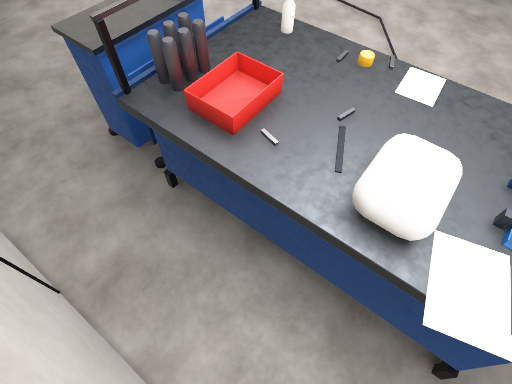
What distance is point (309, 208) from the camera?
151.7cm

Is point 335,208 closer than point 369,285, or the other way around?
point 335,208

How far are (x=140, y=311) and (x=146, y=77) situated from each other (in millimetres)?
1521

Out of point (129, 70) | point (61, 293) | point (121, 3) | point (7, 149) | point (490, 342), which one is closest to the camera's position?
point (490, 342)

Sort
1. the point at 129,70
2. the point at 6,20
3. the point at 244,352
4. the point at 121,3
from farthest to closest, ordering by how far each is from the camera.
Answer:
the point at 6,20 > the point at 129,70 > the point at 244,352 > the point at 121,3

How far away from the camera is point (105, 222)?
2425 mm

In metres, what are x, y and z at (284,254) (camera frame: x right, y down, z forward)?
(0.208, 0.456, 2.299)

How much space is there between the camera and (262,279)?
7.199ft

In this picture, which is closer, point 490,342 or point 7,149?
point 490,342

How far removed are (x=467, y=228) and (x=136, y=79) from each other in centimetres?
201.9

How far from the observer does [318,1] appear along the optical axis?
4.376m

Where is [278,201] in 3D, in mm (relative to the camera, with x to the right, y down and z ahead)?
(110, 46, 1540)

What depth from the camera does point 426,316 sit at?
1245mm

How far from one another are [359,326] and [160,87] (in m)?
1.989

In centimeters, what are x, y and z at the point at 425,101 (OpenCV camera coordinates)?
(105.0, -56.1, 195.3)

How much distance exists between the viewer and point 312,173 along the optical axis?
1635 millimetres

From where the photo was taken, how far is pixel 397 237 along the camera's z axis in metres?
1.438

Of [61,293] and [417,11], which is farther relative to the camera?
[417,11]

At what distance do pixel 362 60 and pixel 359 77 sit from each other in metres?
0.137

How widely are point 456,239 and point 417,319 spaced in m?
0.488

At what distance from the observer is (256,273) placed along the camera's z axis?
7.275 ft

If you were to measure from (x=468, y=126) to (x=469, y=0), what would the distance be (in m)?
3.915

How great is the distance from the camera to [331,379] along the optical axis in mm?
1867
